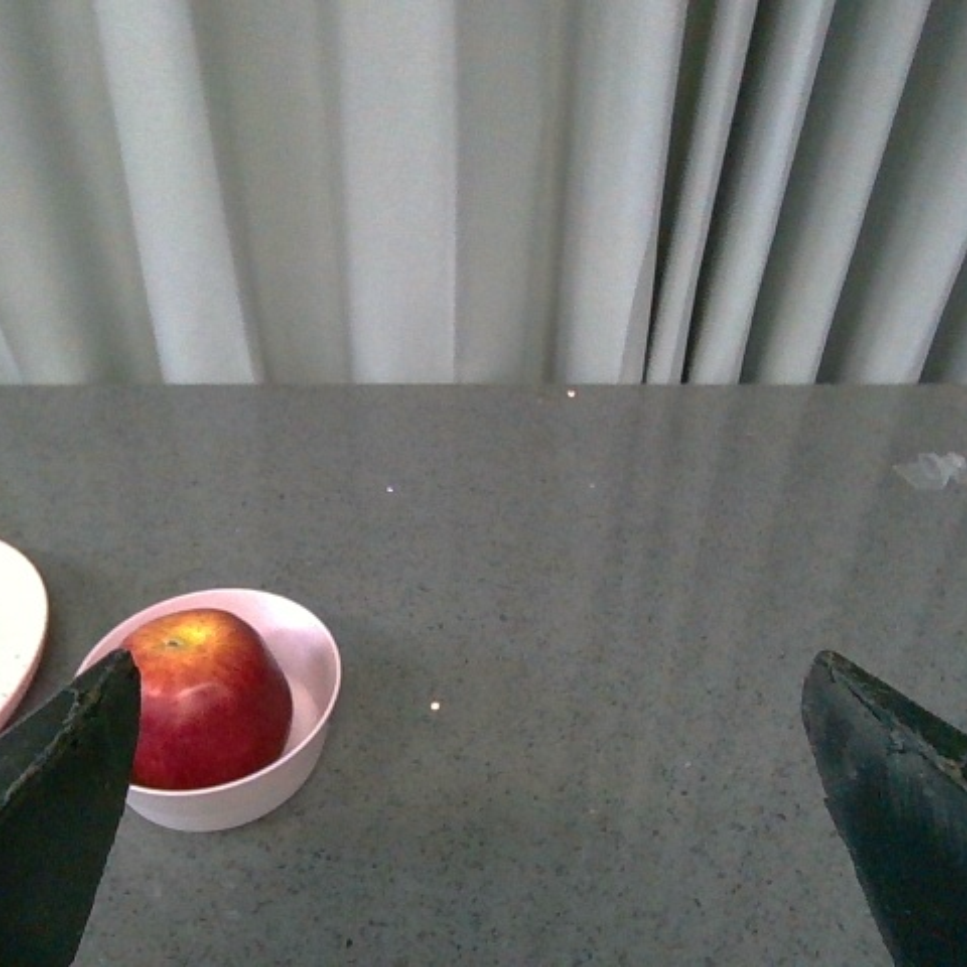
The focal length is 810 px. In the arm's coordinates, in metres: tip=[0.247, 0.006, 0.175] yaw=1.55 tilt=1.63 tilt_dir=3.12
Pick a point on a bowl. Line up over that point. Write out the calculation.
Bowl: pixel (264, 776)
Spot straight below the gripper: below the image
Gap right in the image ~ -0.073 m
Gap up in the image ~ 0.166 m
Image right, in the arm's axes = (cos(yaw), sin(yaw)) = (cos(1.55), sin(1.55)) = (0.021, 1.000)
Image up, in the arm's axes = (-sin(yaw), cos(yaw)) = (-1.000, 0.021)
Move = gap right * image right + gap up * image up = -0.073 * (0.021, 1.000) + 0.166 * (-1.000, 0.021) = (-0.168, -0.070) m
Goal = tip + move = (0.247, 0.006) + (-0.168, -0.070) = (0.079, -0.064) m
Distance to move = sqrt((-0.168)**2 + (-0.070)**2) = 0.182 m
Lined up to begin with (within 0.02 m)? 0.182 >= 0.02, so no
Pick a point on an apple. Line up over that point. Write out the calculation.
Apple: pixel (204, 698)
Spot straight below the gripper: below the image
Gap right in the image ~ -0.097 m
Gap up in the image ~ 0.176 m
Image right, in the arm's axes = (cos(yaw), sin(yaw)) = (cos(1.55), sin(1.55)) = (0.021, 1.000)
Image up, in the arm's axes = (-sin(yaw), cos(yaw)) = (-1.000, 0.021)
Move = gap right * image right + gap up * image up = -0.097 * (0.021, 1.000) + 0.176 * (-1.000, 0.021) = (-0.178, -0.093) m
Goal = tip + move = (0.247, 0.006) + (-0.178, -0.093) = (0.069, -0.087) m
Distance to move = sqrt((-0.178)**2 + (-0.093)**2) = 0.201 m
Lined up to begin with (within 0.02 m)? 0.201 >= 0.02, so no
